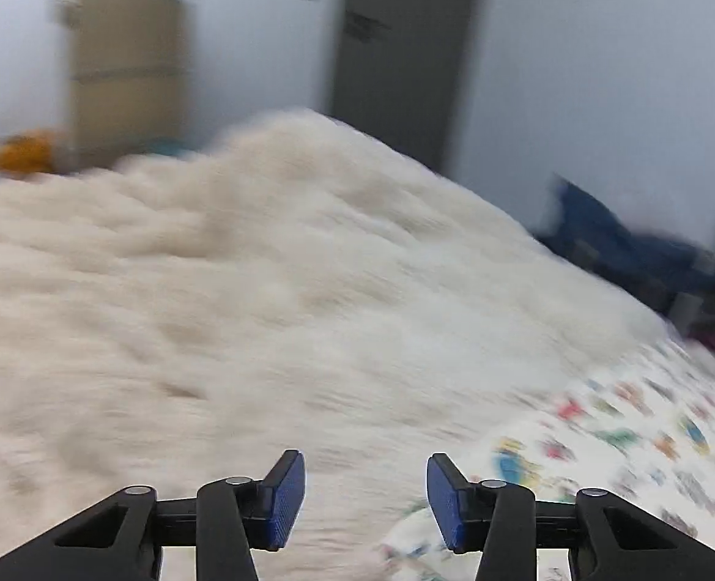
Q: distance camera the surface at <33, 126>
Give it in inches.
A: Relative to the camera, the surface at <33, 126> sits at a depth of 54.7 in.
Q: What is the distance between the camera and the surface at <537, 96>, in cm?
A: The estimated depth of the surface at <537, 96> from the camera is 195.2 cm.
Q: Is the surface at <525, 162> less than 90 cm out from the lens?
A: No
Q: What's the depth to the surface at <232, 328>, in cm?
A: The surface at <232, 328> appears at a camera distance of 40.9 cm.
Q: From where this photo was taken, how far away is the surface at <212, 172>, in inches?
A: Looking through the camera, the surface at <212, 172> is about 26.4 in away.
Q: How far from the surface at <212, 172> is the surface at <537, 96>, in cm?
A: The surface at <537, 96> and the surface at <212, 172> sit about 183.0 cm from each other.
